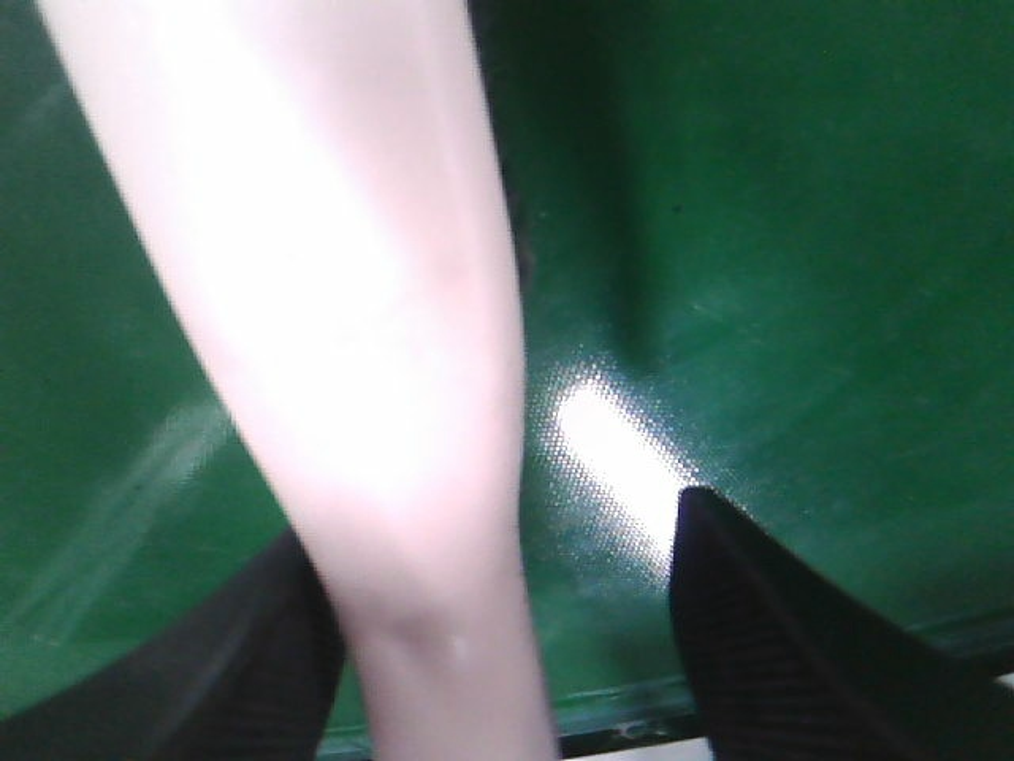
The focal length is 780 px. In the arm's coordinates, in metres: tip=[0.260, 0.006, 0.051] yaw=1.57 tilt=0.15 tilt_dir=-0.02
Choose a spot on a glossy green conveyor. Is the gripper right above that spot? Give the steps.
Glossy green conveyor: pixel (762, 186)
Where the gripper would land: (508, 547)
Gap right in the image ≈ 0.044 m
Gap up in the image ≈ 0.044 m
Image right, in the arm's axes = (cos(yaw), sin(yaw)) = (cos(1.57), sin(1.57)) = (0.001, 1.000)
Image up, in the arm's axes = (-sin(yaw), cos(yaw)) = (-1.000, 0.001)
Move = gap right * image right + gap up * image up = 0.044 * (0.001, 1.000) + 0.044 * (-1.000, 0.001) = (-0.044, 0.044) m
New position = tip + move = (0.260, 0.006) + (-0.044, 0.044) = (0.216, 0.050) m
Distance to move = sqrt((-0.044)^2 + 0.044^2) = 0.062 m
Lined up (within 0.02 m)? 0.062 >= 0.02, so no
